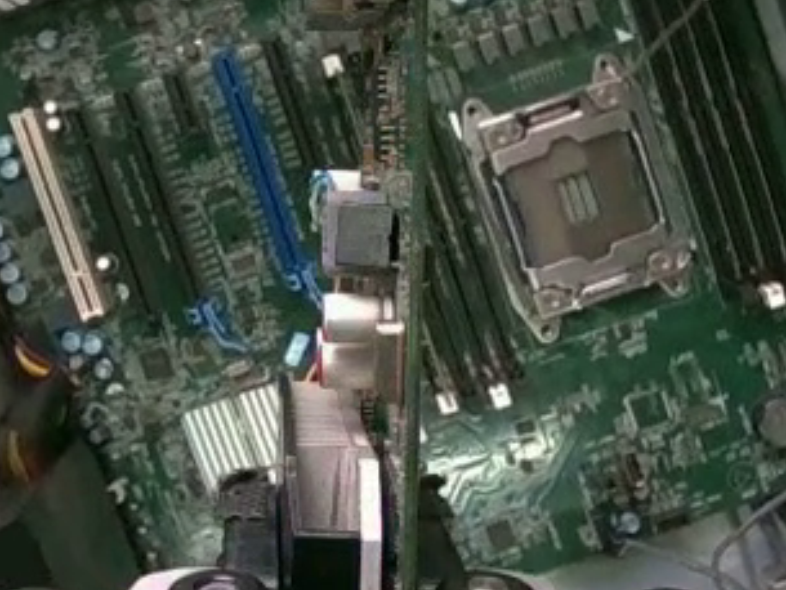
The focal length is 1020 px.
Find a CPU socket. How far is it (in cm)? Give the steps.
Pixel: (581, 233)
Opposite edges: (545, 101), (608, 297)
Apparent size = √((608 − 545)² + (297 − 101)²) = 206 px
Real size ≈ 8.2 cm
Distance from the camera = focal length × real size / apparent size = 1020 × 8.2 / 206 = 40.6 cm
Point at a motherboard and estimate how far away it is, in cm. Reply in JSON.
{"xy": [627, 372], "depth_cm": 40.9}
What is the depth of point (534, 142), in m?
0.399
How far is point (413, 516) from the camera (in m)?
0.121
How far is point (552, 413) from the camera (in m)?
0.409
